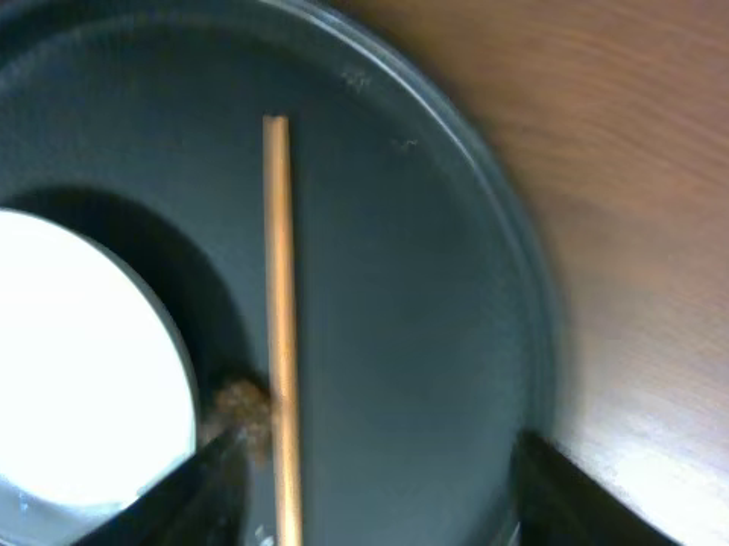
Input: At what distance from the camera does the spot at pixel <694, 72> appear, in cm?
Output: 18.2 centimetres.
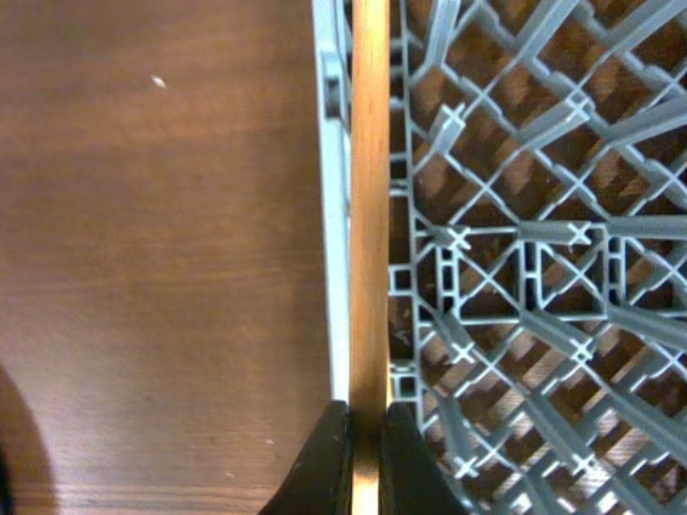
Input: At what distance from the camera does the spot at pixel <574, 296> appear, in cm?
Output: 28.6 centimetres.
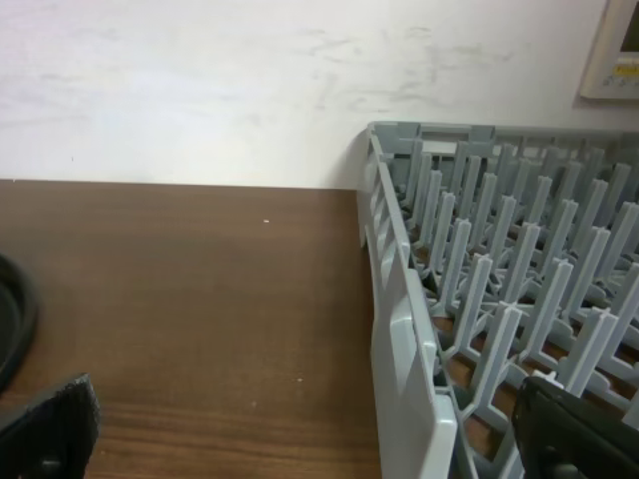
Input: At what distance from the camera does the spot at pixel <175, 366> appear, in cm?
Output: 32.1 centimetres.
